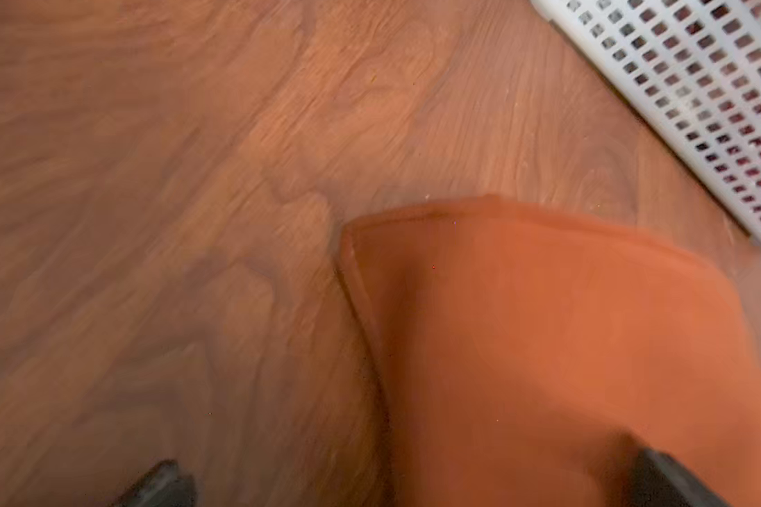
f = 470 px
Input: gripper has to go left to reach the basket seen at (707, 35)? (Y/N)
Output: N
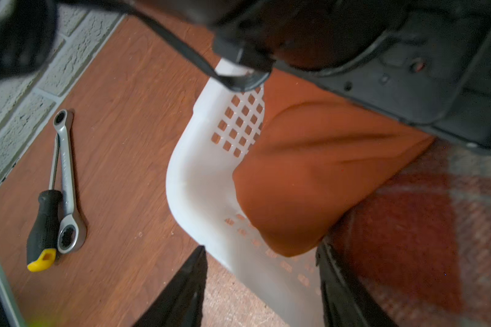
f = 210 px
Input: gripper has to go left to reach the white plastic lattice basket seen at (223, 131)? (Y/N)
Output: Y
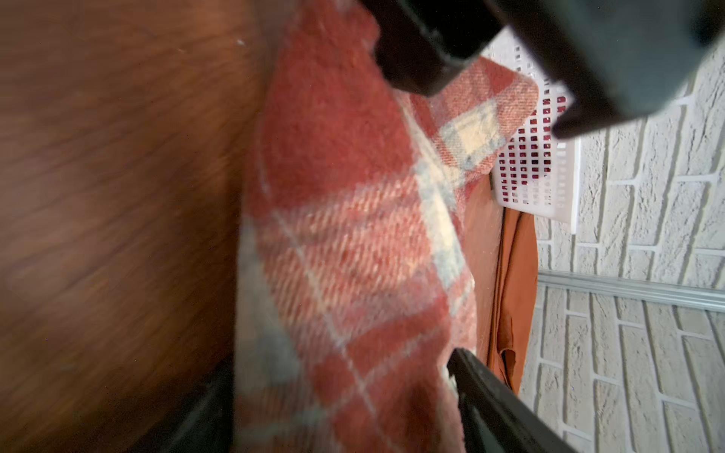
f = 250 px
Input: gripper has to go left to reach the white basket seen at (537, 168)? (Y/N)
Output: N
